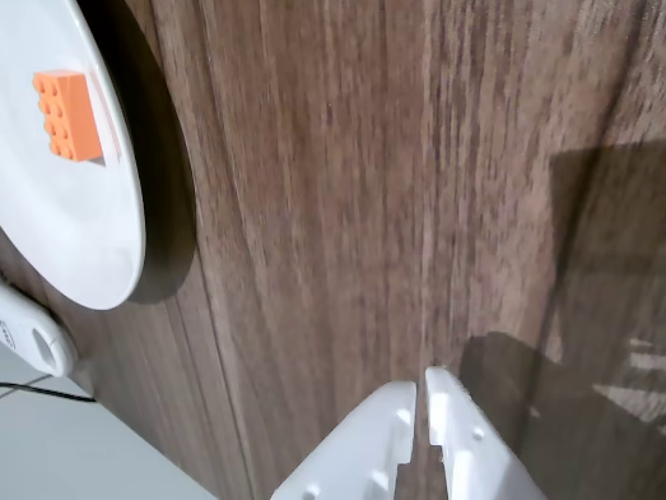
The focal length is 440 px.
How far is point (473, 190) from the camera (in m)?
0.099
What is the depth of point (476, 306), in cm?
11.0
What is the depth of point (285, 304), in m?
0.153
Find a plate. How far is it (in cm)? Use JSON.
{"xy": [73, 216], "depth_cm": 19.9}
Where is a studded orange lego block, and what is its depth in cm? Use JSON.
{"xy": [64, 103], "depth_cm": 15.2}
